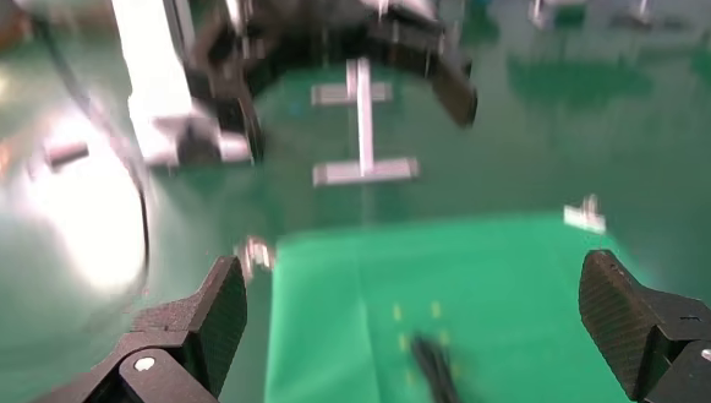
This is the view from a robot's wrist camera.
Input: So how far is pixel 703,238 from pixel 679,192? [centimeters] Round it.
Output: 23
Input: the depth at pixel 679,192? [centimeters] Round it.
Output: 165
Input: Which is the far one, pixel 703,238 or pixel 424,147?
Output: pixel 424,147
